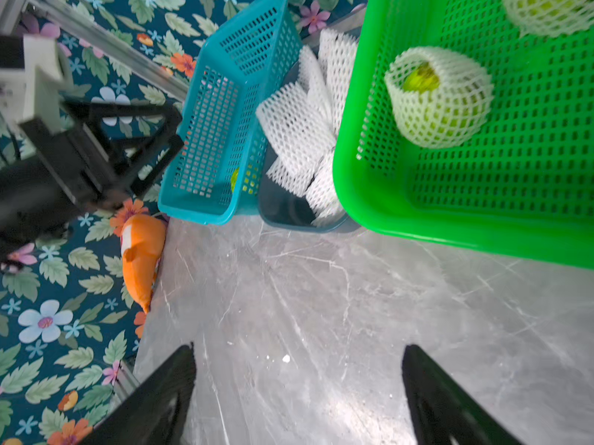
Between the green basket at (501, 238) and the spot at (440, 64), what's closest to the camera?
the green basket at (501, 238)
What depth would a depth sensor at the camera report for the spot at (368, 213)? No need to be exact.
22cm
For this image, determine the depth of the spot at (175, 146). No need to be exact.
24cm
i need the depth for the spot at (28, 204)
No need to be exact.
17cm
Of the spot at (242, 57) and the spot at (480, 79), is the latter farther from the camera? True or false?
false
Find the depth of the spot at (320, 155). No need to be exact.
33cm
